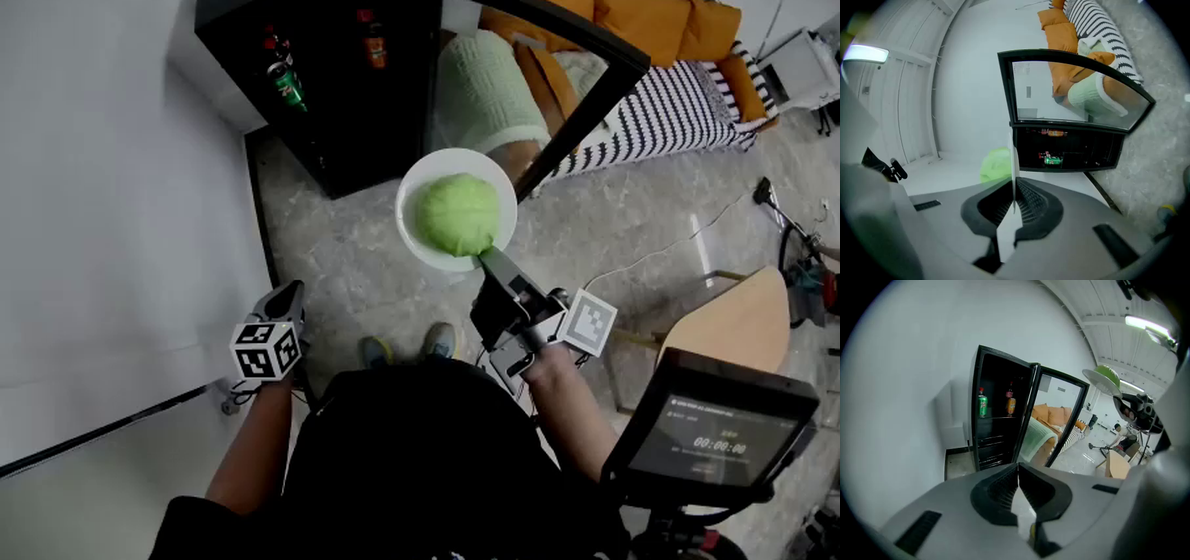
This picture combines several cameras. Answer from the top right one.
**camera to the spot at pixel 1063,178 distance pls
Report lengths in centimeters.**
90.8

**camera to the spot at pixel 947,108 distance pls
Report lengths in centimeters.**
113.2

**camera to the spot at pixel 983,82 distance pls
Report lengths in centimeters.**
97.4

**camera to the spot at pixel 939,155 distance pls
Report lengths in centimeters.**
140.0

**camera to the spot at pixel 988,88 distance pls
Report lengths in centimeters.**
98.8

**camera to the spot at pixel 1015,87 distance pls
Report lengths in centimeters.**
33.4

